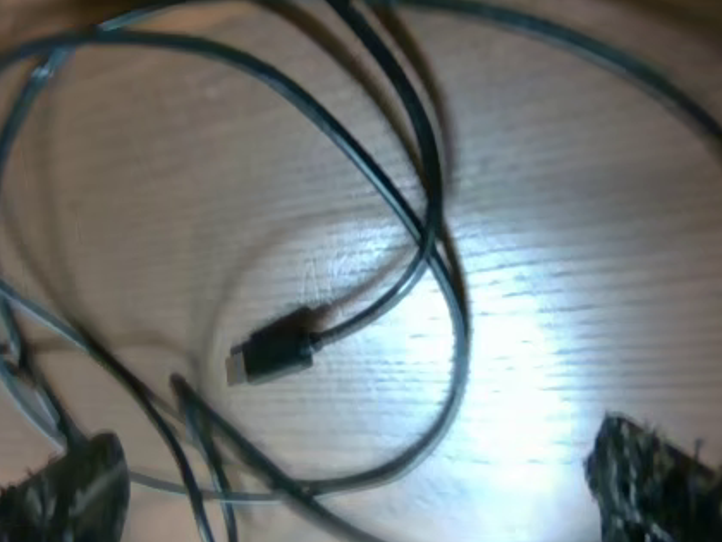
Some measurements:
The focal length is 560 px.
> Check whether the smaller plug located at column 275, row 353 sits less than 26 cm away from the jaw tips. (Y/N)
Y
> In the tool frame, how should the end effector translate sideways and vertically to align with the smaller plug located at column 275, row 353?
2.5 cm to the left, 3.4 cm down
